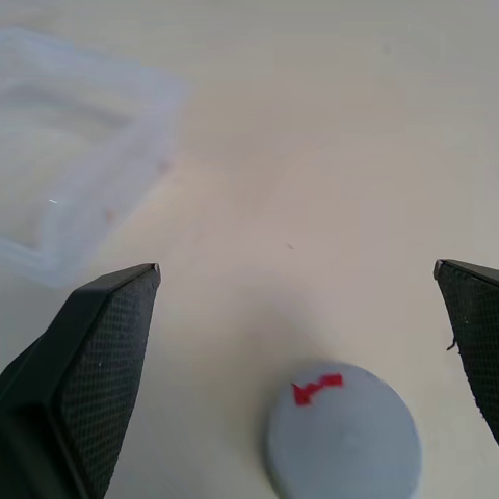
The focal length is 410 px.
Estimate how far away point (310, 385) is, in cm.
14.6
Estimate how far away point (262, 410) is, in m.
0.14
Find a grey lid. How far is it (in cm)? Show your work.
Location: (341, 431)
Endpoints: (267, 431), (416, 431)
Size in the image = 416 - 267 = 149 px
Physical size ≈ 4.9 cm
Distance from the camera = focal length * physical size / size in the image = 410 * 4.9 / 149 = 13.5 cm
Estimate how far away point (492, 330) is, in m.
0.08
